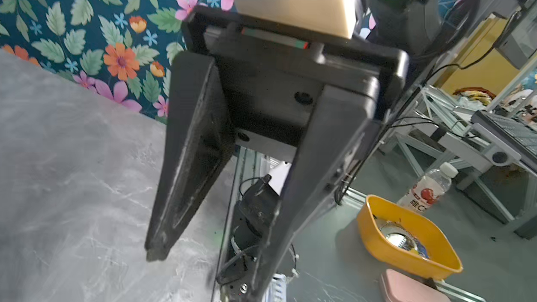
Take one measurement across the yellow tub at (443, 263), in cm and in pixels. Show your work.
True size ≈ 26.2 cm
Opposite edges: (357, 218), (461, 265)
Size in the image = √((461 - 357)² + (265 - 218)²) = 114 px
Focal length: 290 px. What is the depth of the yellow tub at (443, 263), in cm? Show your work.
Depth = focal length × true size / size in the image = 290 × 26.2 / 114 = 66.6 cm
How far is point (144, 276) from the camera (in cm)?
42.9
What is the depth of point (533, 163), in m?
0.441
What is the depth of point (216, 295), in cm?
45.2
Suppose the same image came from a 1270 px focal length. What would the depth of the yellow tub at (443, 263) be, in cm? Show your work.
Depth = focal length × true size / size in the image = 1270 × 26.2 / 114 = 291.9 cm
